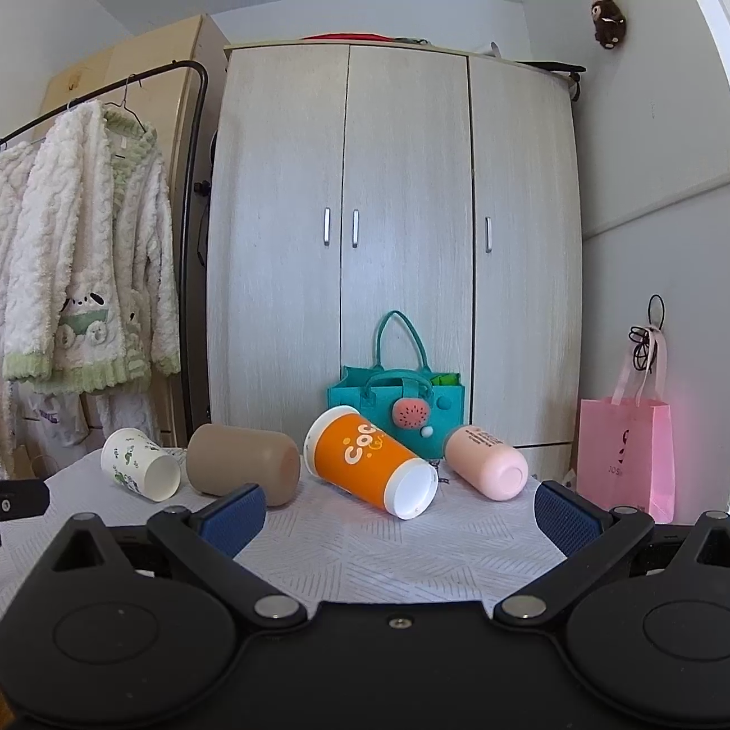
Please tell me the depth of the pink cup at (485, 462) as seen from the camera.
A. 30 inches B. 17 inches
B

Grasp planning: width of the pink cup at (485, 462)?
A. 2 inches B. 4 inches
A

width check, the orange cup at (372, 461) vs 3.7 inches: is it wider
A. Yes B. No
B

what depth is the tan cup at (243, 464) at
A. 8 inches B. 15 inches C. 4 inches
B

